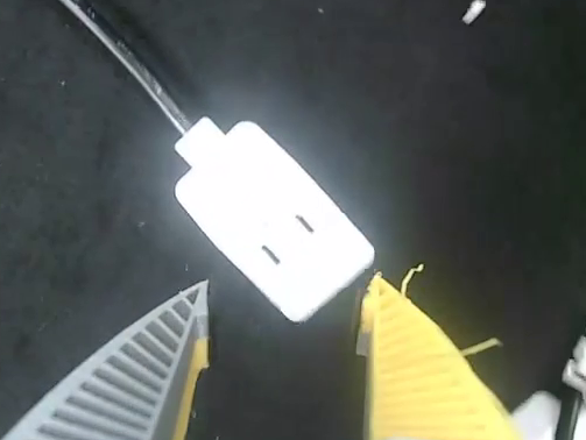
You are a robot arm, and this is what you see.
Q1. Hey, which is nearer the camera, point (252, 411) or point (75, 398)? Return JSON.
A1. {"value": "point (75, 398)"}

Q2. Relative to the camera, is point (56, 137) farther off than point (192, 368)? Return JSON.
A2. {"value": true}

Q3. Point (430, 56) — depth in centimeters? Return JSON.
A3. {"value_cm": 14.7}

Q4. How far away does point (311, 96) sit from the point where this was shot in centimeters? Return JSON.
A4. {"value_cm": 14.8}

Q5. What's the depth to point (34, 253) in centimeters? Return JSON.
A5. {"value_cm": 15.5}

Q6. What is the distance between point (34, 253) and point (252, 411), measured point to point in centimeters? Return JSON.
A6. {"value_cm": 8.3}

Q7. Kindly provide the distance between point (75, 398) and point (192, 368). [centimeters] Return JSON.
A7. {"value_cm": 2.7}

